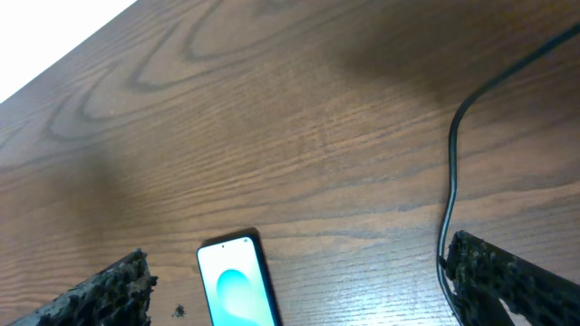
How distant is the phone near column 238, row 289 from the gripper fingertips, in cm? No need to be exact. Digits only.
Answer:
21
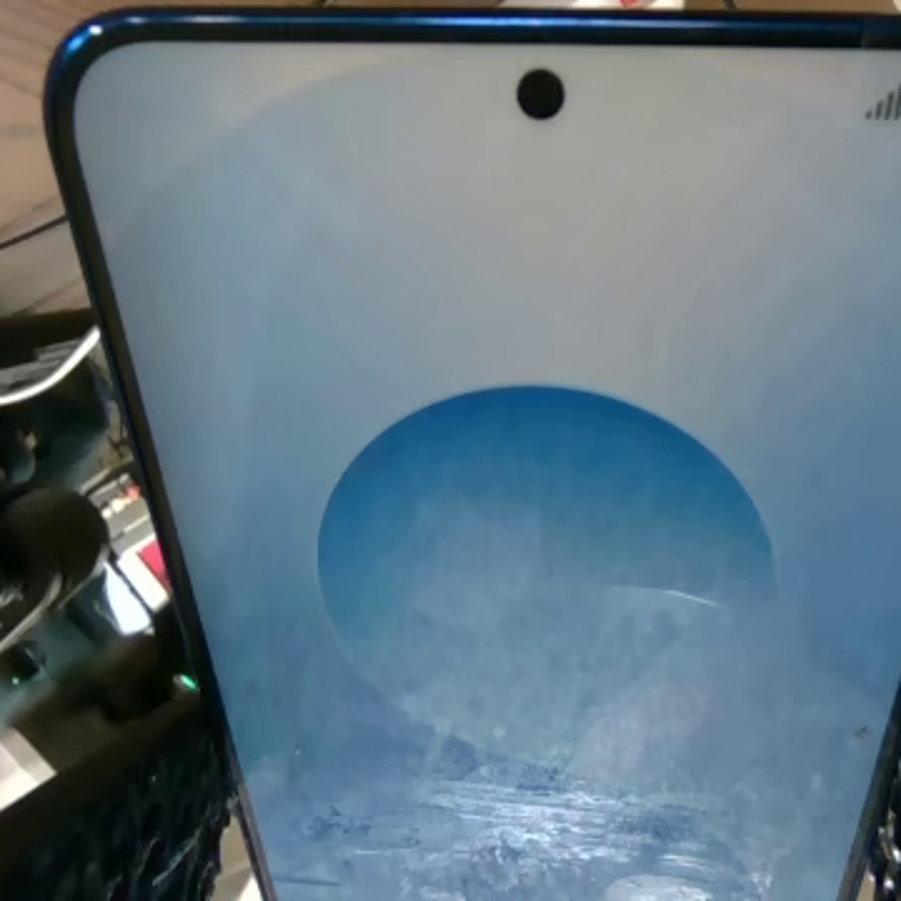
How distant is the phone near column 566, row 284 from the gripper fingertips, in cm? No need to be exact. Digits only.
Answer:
6
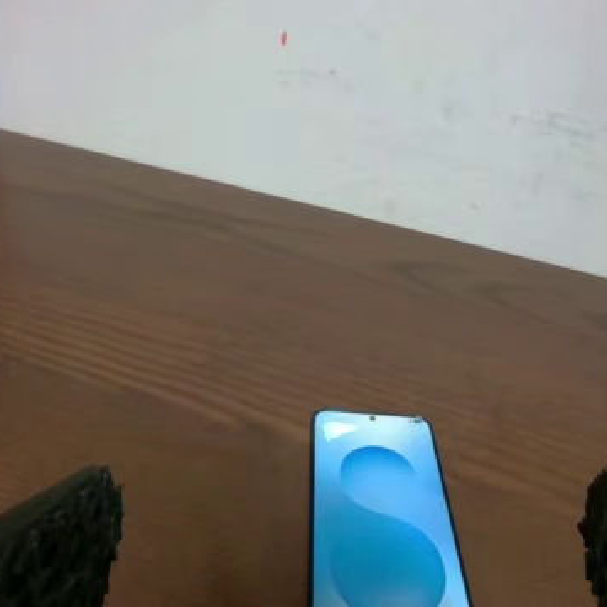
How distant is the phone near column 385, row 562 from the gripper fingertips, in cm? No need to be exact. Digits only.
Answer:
19
